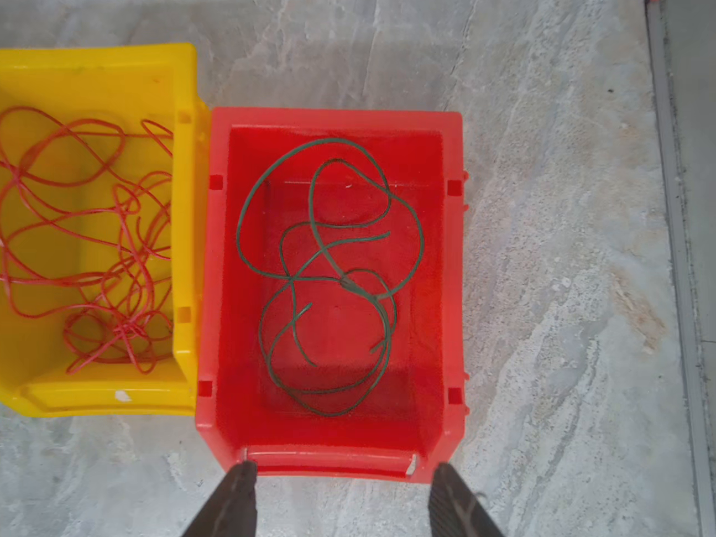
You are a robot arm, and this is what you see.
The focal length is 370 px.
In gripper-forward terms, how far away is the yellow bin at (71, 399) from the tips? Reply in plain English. The remaining forward travel before the fingers are even with the yellow bin at (71, 399) is 96 mm.
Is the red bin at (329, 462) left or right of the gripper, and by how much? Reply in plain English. The lateral shift required before the jaws line up with the red bin at (329, 462) is 6 mm to the left.
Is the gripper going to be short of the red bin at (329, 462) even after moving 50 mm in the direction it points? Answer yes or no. yes
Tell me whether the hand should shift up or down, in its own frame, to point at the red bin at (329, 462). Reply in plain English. For pointing at the red bin at (329, 462), the required vertical shift in the gripper frame is down.
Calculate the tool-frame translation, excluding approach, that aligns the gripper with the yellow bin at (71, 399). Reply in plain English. The in-plane displacement from the gripper axis to the yellow bin at (71, 399) amounts to 155 mm to the left and 70 mm down.
